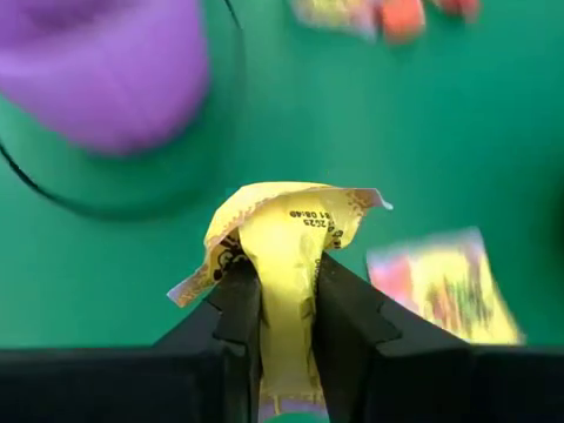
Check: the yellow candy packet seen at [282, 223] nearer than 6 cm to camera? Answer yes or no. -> no
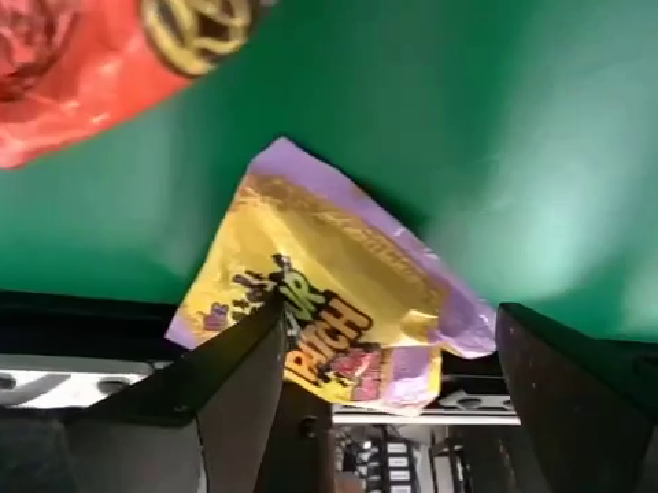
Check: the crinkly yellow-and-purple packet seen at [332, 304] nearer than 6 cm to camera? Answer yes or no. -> no
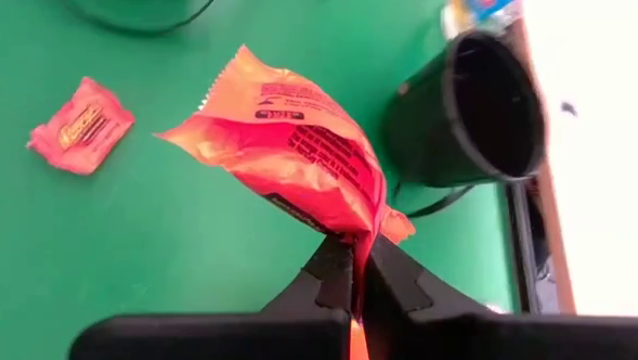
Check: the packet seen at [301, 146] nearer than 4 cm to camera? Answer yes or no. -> no
